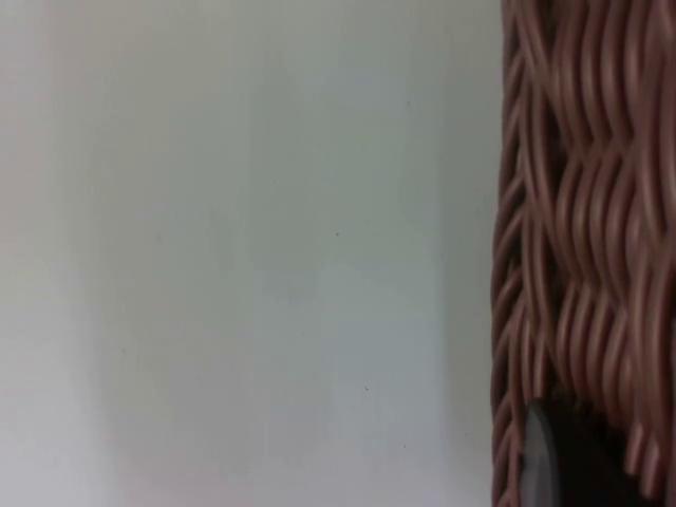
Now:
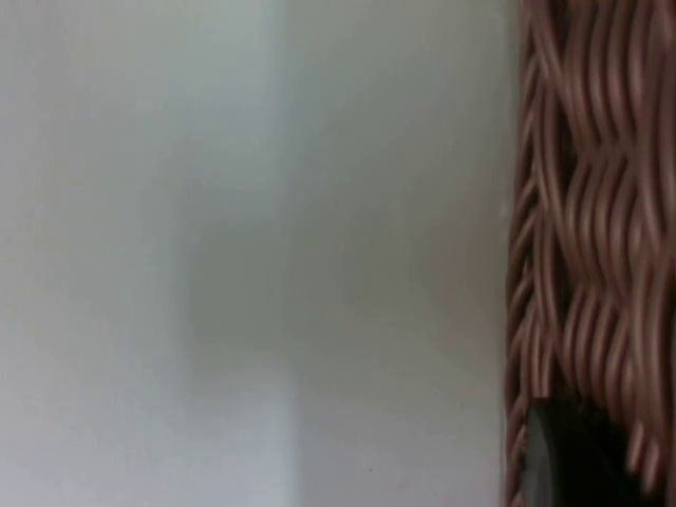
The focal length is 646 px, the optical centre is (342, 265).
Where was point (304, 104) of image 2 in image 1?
out of view
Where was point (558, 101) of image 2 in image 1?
moved
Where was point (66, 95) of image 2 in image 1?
out of view
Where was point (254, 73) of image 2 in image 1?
out of view
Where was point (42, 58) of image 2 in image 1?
out of view
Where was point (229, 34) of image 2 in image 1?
out of view
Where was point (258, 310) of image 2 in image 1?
[142, 108]
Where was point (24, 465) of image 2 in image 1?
out of view
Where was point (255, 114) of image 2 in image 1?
out of view
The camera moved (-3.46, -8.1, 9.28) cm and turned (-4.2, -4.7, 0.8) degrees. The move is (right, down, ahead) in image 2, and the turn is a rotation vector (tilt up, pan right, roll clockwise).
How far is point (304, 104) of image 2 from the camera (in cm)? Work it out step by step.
Match in image 1: out of view, so can't triangulate
Estimated depth ≈ 13.5 cm
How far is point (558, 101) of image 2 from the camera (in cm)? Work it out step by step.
Match in image 1: it moved, so can't triangulate
Estimated depth ≈ 12.6 cm
